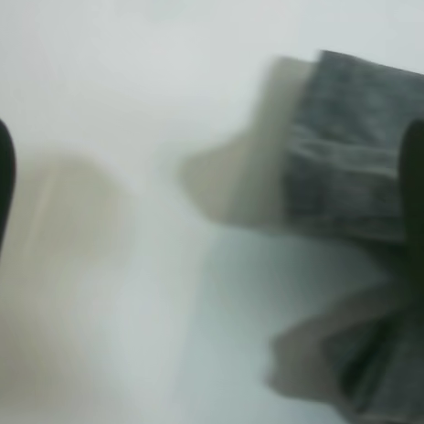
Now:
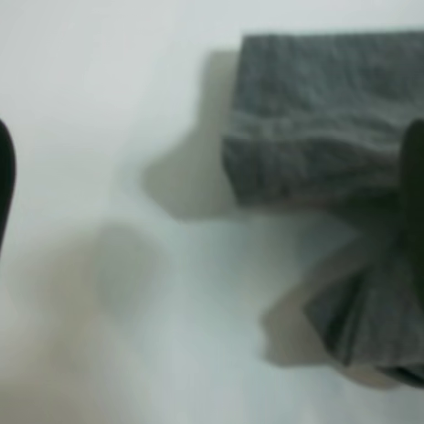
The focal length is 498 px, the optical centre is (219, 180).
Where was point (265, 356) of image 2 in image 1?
[269, 382]
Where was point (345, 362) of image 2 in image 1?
[359, 409]
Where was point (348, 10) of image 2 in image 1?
[422, 54]
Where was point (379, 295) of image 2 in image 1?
[408, 350]
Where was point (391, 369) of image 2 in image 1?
out of view
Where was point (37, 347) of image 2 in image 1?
[38, 317]
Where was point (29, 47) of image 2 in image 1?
[92, 5]
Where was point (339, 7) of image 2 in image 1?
[413, 49]
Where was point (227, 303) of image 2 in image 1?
[245, 319]
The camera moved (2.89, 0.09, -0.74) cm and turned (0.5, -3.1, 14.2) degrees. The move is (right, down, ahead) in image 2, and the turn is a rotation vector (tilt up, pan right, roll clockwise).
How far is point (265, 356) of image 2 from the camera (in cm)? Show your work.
Same point in image 1: (269, 382)
Lens distortion: small
Without the rotation = (269, 382) rotated by (-0.5, 3.1, -14.2) degrees = (346, 367)
Parallax in x = 346 - 265 = 81 px
Pixels from centre = 346 - 219 = 127 px
Depth = (focal length * move right - pixels from centre * move ahead) / parallax = (498 * 2.89 - 127 * (-0.74)) / 81 = (1439.22 - (-93.98)) / 81 = 1533.2 / 81 = 18.9 cm
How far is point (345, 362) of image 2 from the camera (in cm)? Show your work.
Same point in image 1: (359, 409)
Lens distortion: small
Without the rotation = (359, 409) rotated by (-0.5, 3.1, -14.2) degrees = (443, 373)
Parallax in x = 443 - 345 = 98 px
Pixels from centre = 443 - 219 = 224 px
Depth = (focal length * move right - pixels from centre * move ahead) / parallax = (498 * 2.89 - 224 * (-0.74)) / 98 = (1439.22 - (-165.76)) / 98 = 1604.98 / 98 = 16.4 cm
